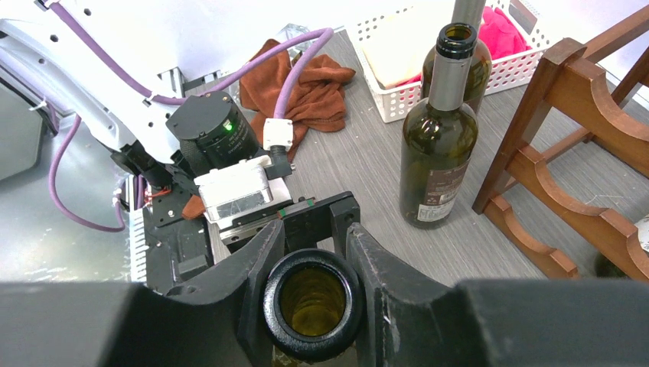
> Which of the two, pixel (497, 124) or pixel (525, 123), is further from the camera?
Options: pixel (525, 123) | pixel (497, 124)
pixel (497, 124)
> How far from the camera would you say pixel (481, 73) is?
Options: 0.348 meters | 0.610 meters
0.348 meters
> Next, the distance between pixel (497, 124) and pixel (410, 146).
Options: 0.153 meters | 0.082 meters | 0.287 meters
0.287 meters
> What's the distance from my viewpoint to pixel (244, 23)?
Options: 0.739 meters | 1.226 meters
0.739 meters
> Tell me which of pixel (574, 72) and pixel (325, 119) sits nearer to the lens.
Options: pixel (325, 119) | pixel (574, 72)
pixel (574, 72)
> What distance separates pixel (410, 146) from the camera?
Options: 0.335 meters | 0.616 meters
0.335 meters
